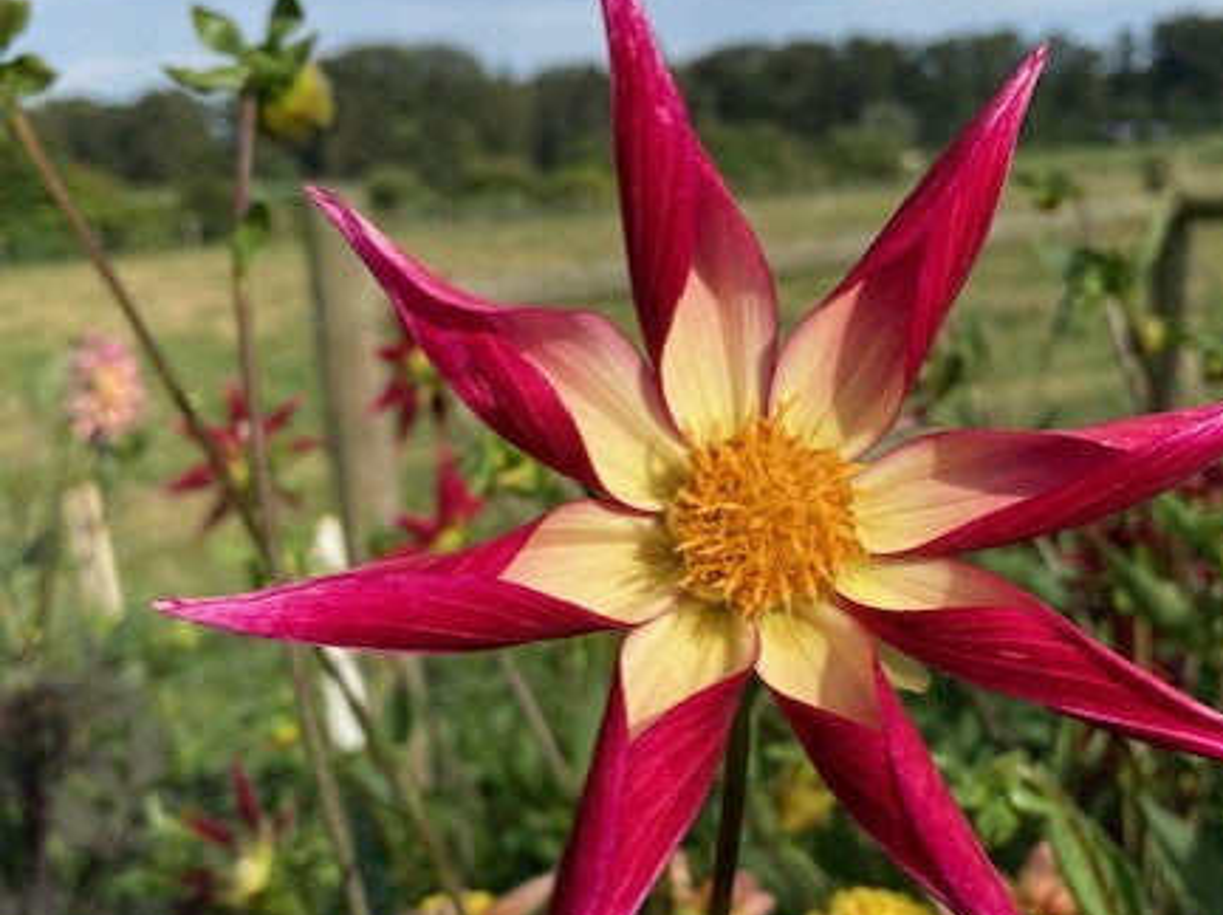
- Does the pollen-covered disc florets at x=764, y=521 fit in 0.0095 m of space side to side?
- No.
